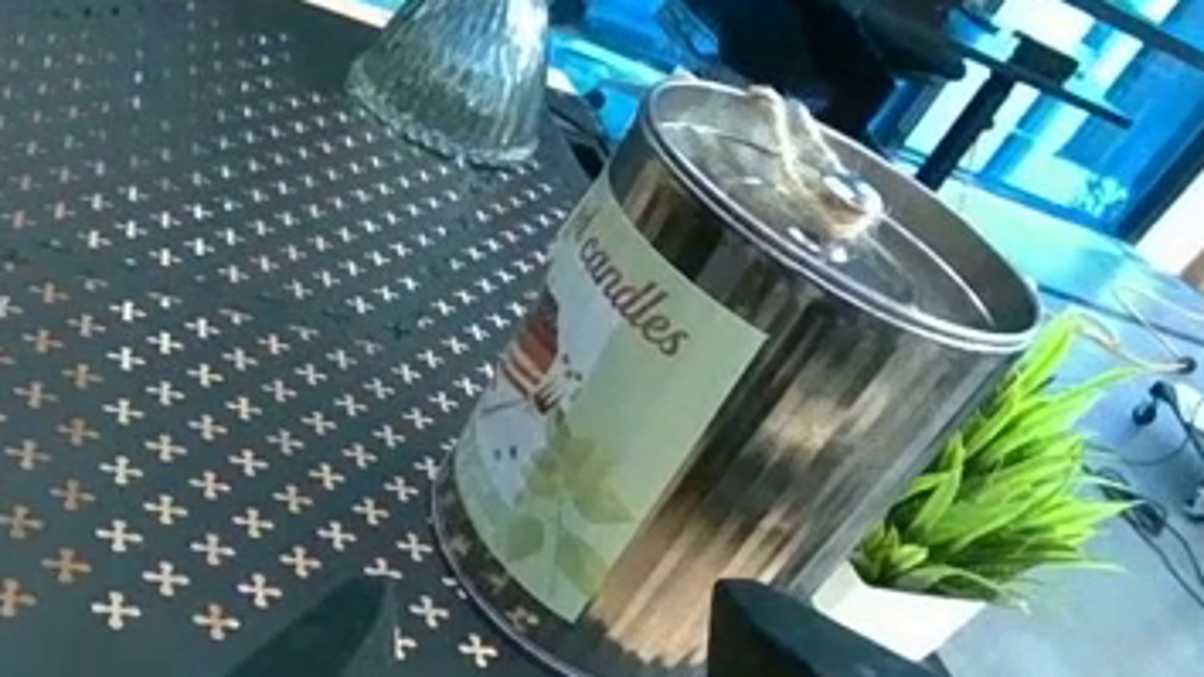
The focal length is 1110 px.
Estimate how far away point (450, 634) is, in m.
0.202
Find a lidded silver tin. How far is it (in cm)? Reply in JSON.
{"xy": [739, 375], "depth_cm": 16.6}
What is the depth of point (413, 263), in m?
0.301
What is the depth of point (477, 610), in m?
0.209
